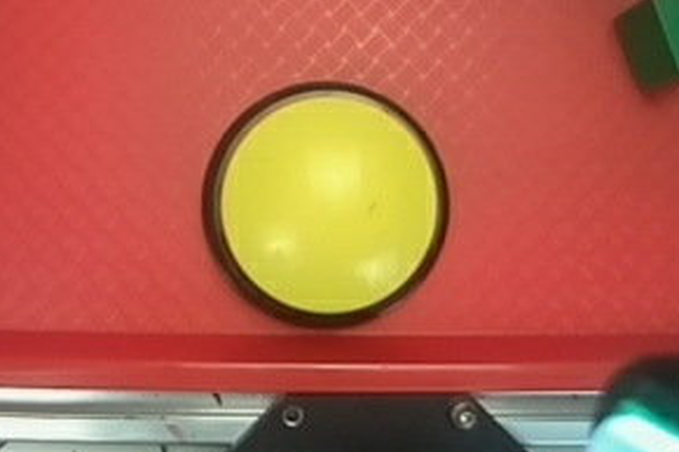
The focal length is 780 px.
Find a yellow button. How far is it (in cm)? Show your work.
Position in the image: (328, 186)
Opposite edges: (207, 204), (443, 204)
Size in pixels = 443 - 207 = 236 px
Real size ≈ 7.9 cm
Depth = focal length · real size / size in pixels = 780 · 7.9 / 236 = 26.1 cm
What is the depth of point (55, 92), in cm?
28.8
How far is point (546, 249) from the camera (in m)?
0.291
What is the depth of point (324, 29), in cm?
29.2
